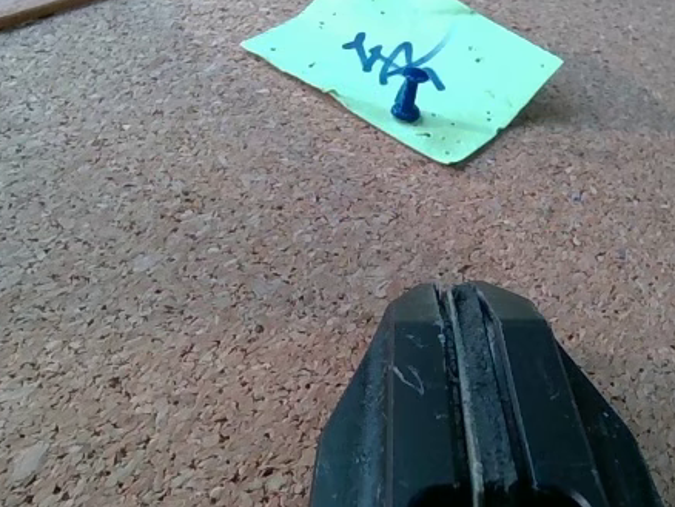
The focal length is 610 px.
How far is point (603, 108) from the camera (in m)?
0.172
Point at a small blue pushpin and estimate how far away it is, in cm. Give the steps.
Position in the image: (404, 108)
Endpoints: (403, 121), (416, 68)
Size in the image = sqrt((416 - 403)^2 + (121 - 68)^2) = 55 px
Physical size: about 1.4 cm
Distance = focal length * physical size / size in the image = 610 * 1.4 / 55 = 15.5 cm
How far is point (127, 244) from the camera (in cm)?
11.5
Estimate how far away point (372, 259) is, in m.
0.121
